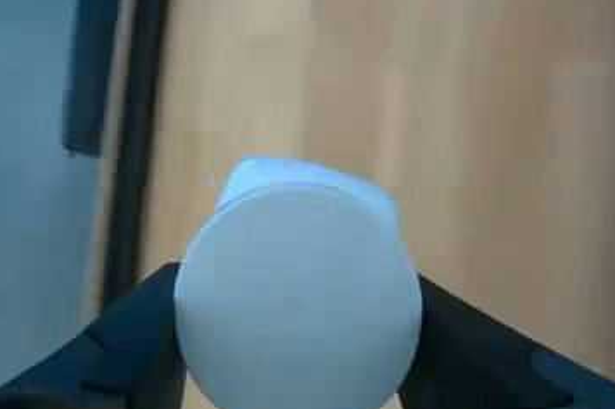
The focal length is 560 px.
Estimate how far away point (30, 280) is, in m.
1.328
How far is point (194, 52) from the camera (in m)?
0.370
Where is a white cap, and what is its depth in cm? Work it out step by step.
Position in the image: (297, 280)
Edge pixels: (187, 253), (415, 349)
Size in the image = √((415 − 187)² + (349 − 253)²) = 247 px
Physical size ≈ 3.8 cm
Depth = focal length × physical size / size in the image = 560 × 3.8 / 247 = 8.6 cm
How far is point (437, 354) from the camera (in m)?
0.078
